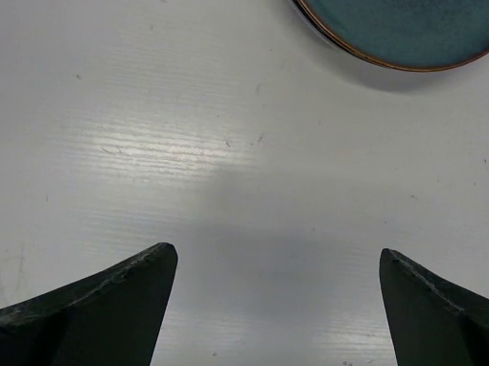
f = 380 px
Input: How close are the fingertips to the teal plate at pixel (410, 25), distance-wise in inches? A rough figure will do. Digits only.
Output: 9
